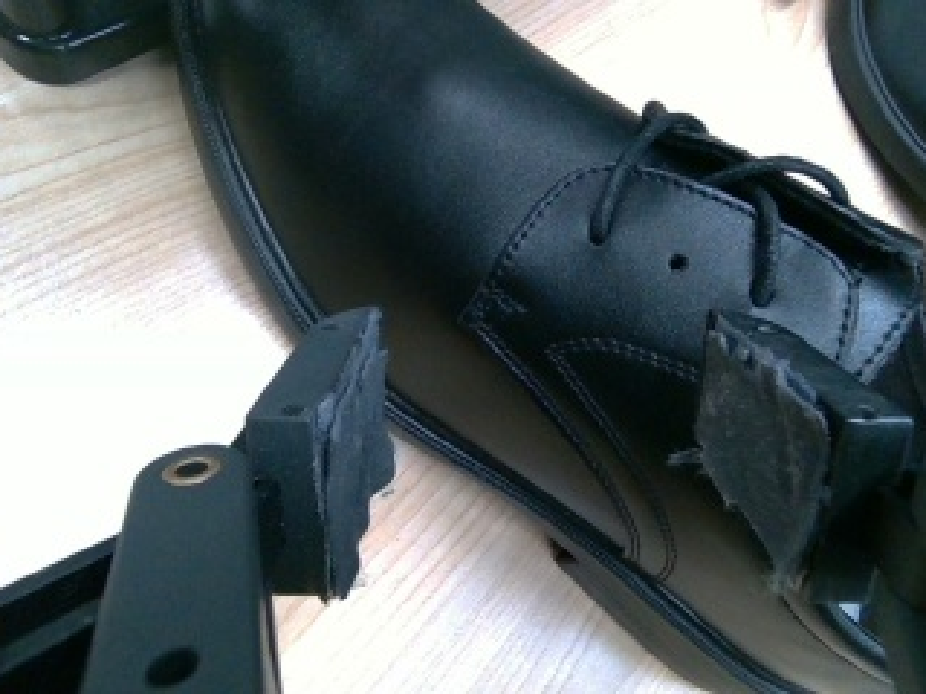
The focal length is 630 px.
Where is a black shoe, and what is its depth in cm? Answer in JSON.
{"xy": [447, 189], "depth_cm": 14.2}
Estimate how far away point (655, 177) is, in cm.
12.9
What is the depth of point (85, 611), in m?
0.062
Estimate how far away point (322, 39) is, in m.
0.155
